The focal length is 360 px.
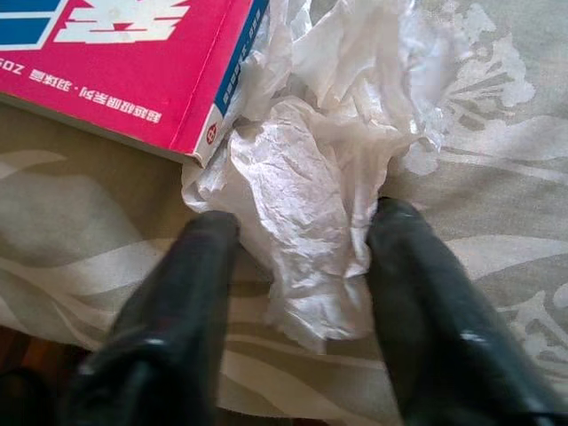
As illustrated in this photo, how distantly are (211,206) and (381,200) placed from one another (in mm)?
48

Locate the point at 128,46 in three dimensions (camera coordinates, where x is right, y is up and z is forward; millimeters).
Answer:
(-41, 43, 95)

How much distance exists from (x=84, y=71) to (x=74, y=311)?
7.2 centimetres

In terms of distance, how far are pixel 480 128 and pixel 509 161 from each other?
12 millimetres

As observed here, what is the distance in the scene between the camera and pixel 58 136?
0.112 meters

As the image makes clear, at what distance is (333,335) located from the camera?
92 mm

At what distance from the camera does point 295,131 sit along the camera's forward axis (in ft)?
0.329

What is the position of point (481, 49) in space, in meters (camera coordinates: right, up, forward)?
(0.057, 0.046, 0.102)

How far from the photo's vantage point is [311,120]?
10.0 centimetres

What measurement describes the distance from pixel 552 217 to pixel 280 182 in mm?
75

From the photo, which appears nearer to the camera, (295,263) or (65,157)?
(295,263)

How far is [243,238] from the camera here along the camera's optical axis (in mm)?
101

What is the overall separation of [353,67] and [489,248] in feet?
0.204

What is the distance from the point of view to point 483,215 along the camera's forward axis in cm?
9.9

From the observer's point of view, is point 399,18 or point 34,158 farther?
point 34,158

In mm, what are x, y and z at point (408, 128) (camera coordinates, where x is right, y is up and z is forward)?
(34, 22, 96)

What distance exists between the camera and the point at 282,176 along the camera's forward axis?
97mm

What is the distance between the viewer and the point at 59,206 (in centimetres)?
10.9

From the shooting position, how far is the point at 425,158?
0.098 metres

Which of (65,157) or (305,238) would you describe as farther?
(65,157)

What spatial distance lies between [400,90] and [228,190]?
5.4 cm
